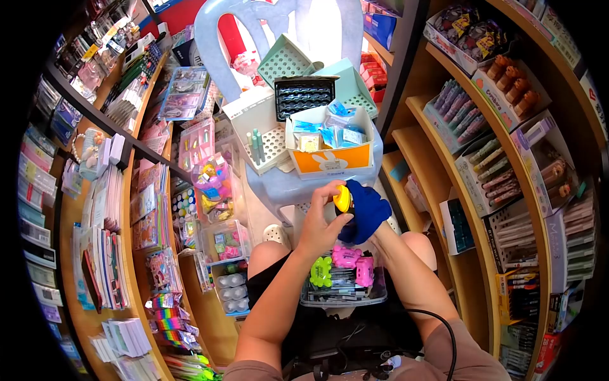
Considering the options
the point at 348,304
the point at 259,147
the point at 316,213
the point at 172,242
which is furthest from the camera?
the point at 172,242

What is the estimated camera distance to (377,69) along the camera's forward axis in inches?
25.59

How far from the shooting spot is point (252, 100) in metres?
0.416

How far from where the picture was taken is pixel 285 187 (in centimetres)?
47.5

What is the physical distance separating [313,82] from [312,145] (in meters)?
0.174

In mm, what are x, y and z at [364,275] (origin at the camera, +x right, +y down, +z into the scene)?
(108, 190, 404)

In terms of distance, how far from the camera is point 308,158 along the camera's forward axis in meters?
0.380

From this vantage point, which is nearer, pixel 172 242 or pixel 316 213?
pixel 316 213

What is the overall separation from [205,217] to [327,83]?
76.6cm

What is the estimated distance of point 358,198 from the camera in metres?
0.325

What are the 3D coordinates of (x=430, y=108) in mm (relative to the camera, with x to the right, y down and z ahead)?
(307, -223, 428)

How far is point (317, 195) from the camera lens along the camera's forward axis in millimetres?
310

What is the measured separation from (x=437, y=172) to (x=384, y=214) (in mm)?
435

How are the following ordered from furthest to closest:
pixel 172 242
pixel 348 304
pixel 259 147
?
1. pixel 172 242
2. pixel 259 147
3. pixel 348 304

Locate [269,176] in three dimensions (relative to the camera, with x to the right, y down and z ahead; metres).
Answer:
(-0.119, -0.036, 0.485)

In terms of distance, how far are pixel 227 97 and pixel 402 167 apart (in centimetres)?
75.2

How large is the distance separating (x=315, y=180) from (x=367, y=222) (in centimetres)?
18.8

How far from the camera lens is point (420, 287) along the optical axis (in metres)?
0.272

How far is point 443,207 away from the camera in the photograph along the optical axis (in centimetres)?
51.5

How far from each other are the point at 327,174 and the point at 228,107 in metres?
0.287

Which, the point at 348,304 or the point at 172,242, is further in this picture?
the point at 172,242

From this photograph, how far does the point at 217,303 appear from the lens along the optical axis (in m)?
0.733
